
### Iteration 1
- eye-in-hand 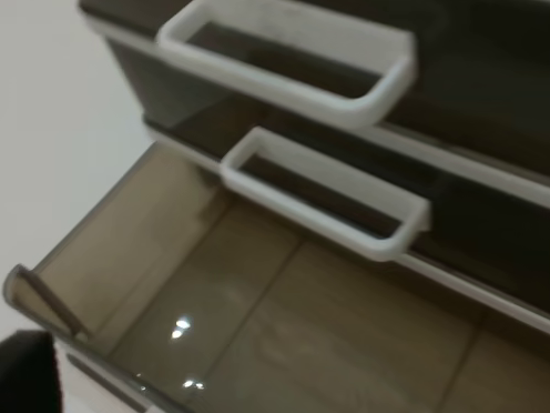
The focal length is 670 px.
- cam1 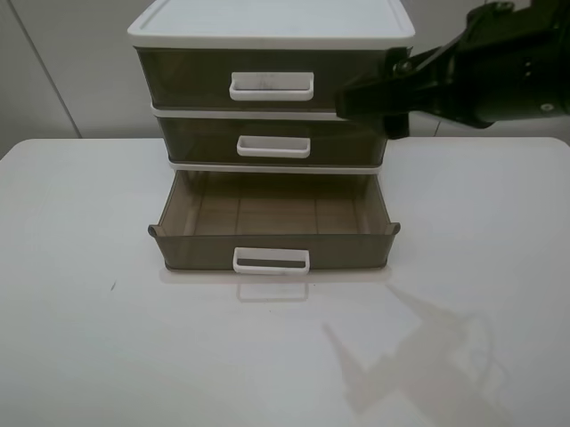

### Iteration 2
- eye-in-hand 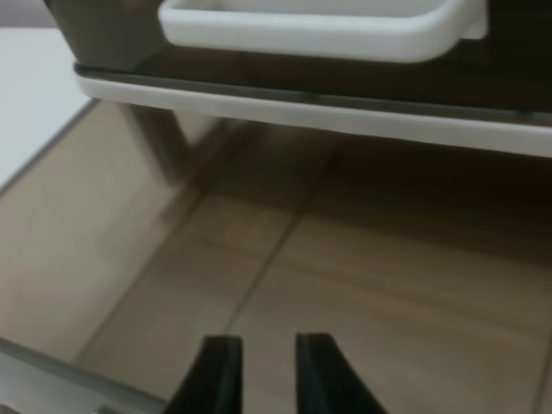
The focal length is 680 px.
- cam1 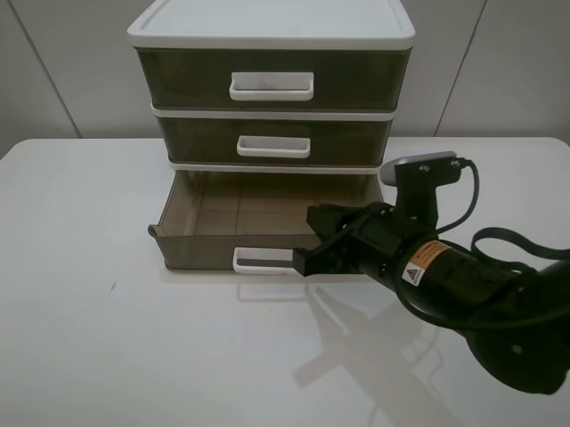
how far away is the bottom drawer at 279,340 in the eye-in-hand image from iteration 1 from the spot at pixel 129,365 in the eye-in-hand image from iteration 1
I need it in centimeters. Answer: 10.0 cm
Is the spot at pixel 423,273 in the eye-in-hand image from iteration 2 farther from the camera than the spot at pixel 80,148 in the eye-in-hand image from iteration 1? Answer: no
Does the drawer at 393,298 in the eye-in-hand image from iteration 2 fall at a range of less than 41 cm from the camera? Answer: yes
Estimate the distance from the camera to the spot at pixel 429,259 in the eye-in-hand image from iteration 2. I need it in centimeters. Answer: 33.5 cm
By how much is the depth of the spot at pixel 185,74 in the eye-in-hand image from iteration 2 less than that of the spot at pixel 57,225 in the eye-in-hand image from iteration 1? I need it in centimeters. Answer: 20.7 cm
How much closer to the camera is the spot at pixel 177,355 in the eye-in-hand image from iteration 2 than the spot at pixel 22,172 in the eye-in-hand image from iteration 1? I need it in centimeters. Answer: 22.5 cm
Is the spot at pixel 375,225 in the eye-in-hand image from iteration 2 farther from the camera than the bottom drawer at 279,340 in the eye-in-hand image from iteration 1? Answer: no
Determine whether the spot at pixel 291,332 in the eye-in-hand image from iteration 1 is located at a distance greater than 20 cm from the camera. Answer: yes
